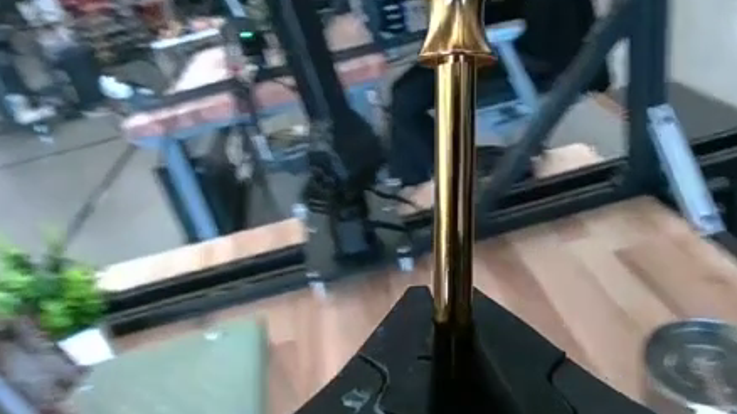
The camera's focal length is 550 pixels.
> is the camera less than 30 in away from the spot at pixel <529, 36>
no
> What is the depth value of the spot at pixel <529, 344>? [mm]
That's 77 mm.
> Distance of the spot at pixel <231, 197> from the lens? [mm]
Close to 2270 mm.
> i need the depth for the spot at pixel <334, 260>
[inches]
About 25.8 in.
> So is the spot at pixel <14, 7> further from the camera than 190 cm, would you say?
yes
